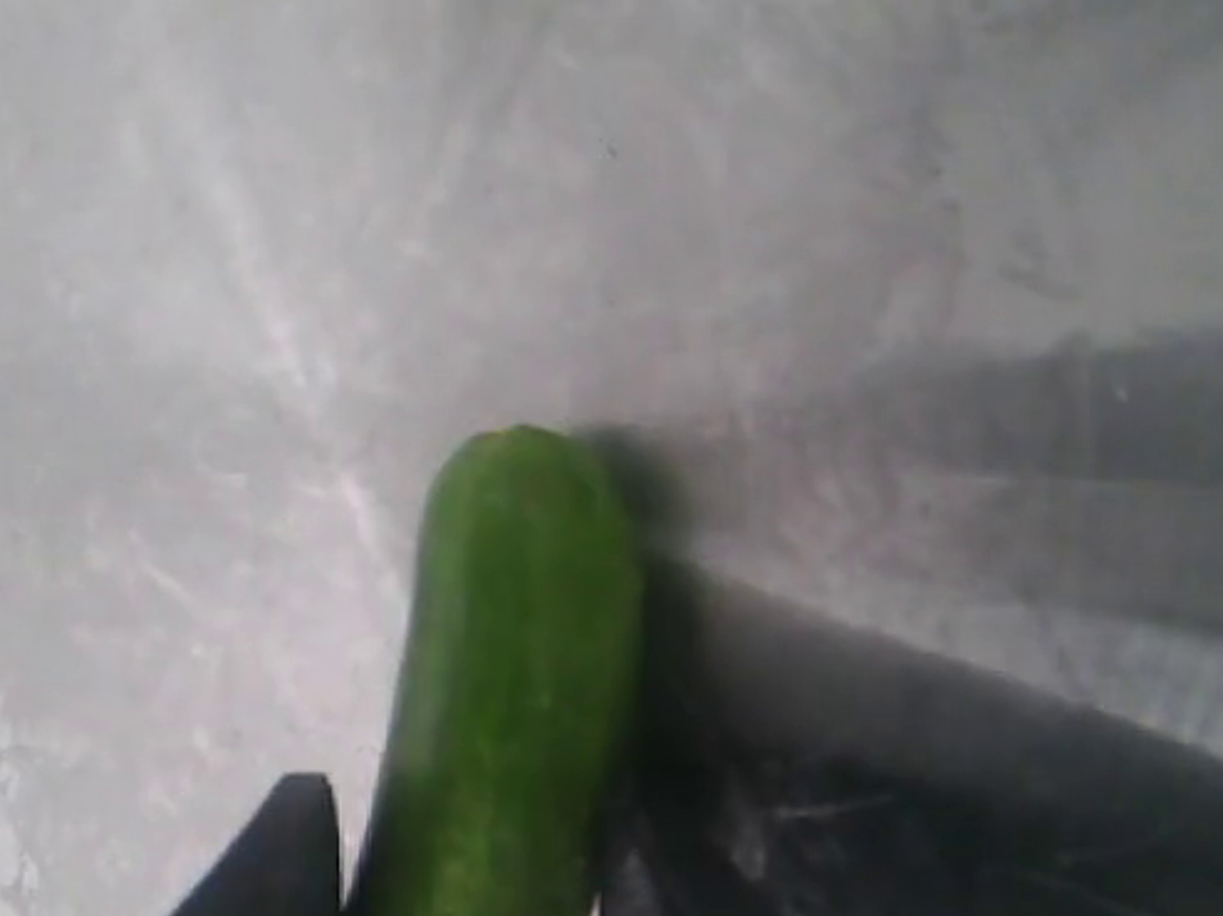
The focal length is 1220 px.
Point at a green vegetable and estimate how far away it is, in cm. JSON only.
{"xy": [486, 815], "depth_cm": 10.3}
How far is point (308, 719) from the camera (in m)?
0.145
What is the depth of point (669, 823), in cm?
10.3
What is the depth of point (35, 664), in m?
0.169
